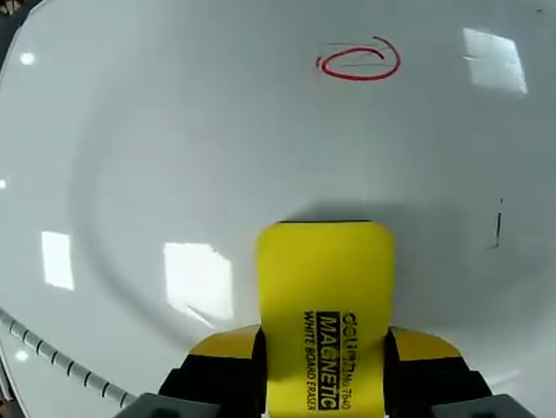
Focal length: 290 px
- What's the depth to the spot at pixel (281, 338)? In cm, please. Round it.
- ~10 cm
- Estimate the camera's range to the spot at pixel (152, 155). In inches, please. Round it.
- ~6 in
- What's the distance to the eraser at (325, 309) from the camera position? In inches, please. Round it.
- ~4 in
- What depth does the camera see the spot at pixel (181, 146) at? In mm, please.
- ~138 mm
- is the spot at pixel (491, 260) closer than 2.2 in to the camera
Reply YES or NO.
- NO
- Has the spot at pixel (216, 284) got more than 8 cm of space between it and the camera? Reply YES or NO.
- YES
